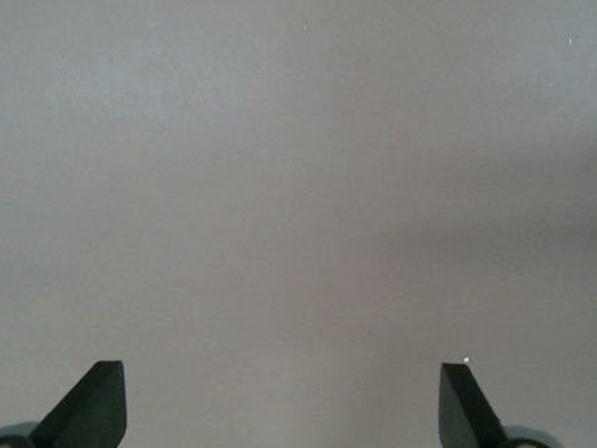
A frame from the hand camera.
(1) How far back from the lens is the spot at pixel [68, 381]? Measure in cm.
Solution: 69.9 cm
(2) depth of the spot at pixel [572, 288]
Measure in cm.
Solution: 63.1 cm
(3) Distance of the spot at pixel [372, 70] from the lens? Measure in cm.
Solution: 59.4 cm
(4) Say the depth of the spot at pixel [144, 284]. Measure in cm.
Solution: 66.5 cm
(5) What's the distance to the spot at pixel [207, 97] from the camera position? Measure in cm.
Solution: 61.3 cm
